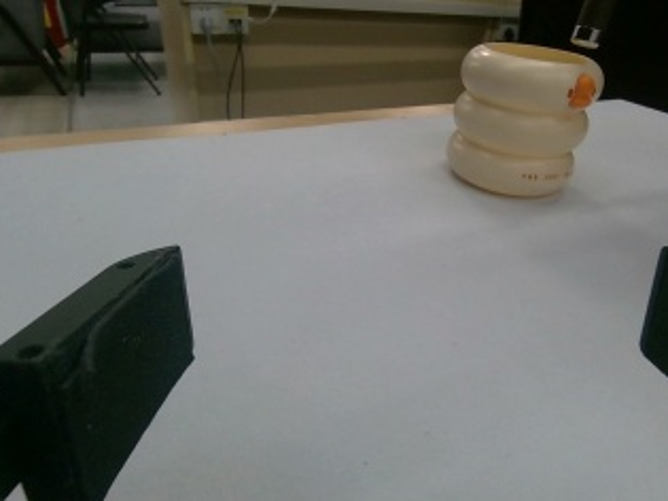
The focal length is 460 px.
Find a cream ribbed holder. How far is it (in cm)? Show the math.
Location: (533, 85)
Opposite edges: (454, 106), (587, 133)
Apparent span = √((587 - 454)² + (133 - 106)²) = 136 px
Actual span ≈ 10.0 cm
Distance = focal length · actual span / apparent span = 460 · 10.0 / 136 = 33.8 cm
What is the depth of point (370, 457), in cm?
16.2
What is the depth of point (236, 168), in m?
0.36
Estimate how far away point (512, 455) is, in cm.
16.7
